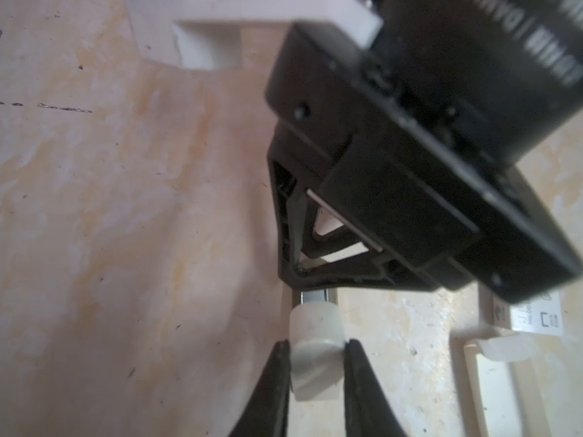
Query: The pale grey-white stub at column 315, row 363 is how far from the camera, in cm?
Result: approx. 8.7 centimeters
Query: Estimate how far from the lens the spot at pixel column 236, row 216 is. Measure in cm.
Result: approx. 17.2 centimeters
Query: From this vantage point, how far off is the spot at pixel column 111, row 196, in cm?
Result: approx. 18.4 centimeters
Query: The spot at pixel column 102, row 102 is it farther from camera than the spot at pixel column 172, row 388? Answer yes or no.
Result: yes
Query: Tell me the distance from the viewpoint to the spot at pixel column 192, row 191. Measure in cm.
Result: approx. 17.9 centimeters
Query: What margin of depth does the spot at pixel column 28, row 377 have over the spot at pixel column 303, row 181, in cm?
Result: approx. 9.3 centimeters
